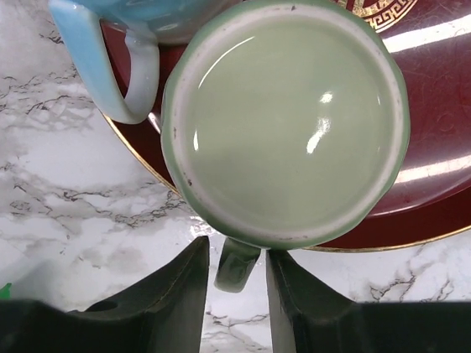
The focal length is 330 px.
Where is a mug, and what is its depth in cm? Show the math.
Position in the image: (285, 111)
Endpoints: (219, 15), (339, 235)
Span in pixels = sqrt((339 - 219)**2 + (235 - 15)**2) = 251 px
Actual span ~ 7.6 cm
Distance from the camera = focal length * actual span / span in pixels = 330 * 7.6 / 251 = 10.0 cm
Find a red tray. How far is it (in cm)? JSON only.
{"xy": [454, 49], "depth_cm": 17.3}
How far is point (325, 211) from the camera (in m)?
0.11
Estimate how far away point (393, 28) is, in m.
0.17
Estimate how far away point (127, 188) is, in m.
0.21
